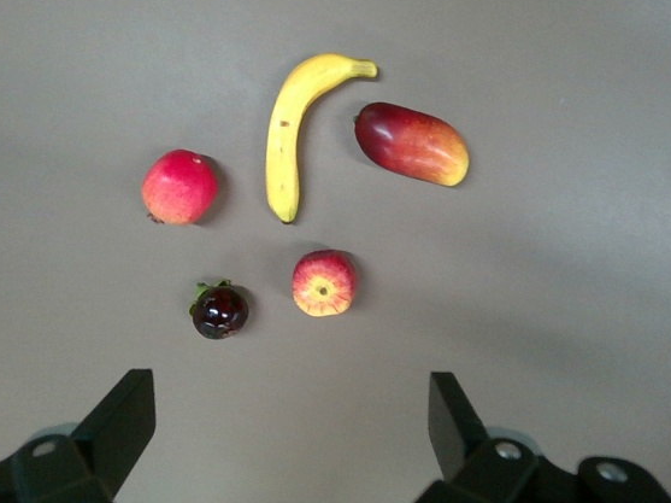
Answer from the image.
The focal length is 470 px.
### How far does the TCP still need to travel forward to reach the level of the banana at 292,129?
0.329 m

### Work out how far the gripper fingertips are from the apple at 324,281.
0.306 m

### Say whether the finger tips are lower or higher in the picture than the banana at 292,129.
lower

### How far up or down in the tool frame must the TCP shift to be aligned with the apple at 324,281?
0.028 m down

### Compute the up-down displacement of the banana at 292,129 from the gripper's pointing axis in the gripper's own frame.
0.125 m up

